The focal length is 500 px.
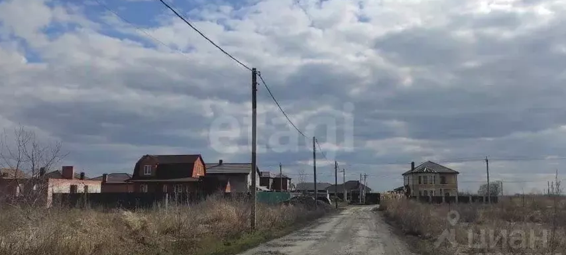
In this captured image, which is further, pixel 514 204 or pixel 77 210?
pixel 514 204

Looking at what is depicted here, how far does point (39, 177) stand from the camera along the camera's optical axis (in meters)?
13.9

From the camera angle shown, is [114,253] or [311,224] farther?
[311,224]

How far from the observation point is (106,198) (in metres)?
43.5

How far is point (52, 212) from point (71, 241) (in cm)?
197

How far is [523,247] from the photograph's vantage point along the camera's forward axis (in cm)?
1156

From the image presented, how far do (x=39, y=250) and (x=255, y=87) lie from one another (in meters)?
13.9

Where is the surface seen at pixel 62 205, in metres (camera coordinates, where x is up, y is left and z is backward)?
(-2.54, 7.15, -16.28)

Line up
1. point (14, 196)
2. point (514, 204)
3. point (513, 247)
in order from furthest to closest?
point (514, 204) > point (14, 196) > point (513, 247)

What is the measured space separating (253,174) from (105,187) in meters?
62.6

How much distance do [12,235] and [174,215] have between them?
808 cm

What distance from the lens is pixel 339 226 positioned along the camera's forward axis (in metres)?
29.4

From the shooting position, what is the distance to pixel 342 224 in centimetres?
3134

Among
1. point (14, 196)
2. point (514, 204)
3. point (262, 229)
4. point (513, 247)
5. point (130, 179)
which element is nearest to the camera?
point (513, 247)

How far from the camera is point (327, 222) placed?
3379cm

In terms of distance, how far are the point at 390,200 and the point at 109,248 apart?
4259 cm

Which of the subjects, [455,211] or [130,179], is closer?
[455,211]

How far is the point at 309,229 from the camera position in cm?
2658

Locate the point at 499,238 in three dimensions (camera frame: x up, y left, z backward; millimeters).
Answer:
(-2964, -5757, -13327)

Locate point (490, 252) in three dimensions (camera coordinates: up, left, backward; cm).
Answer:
(-310, -516, -1247)

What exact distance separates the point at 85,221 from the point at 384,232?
14.7 metres

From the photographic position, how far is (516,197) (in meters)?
42.0

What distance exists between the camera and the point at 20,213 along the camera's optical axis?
43.5 ft
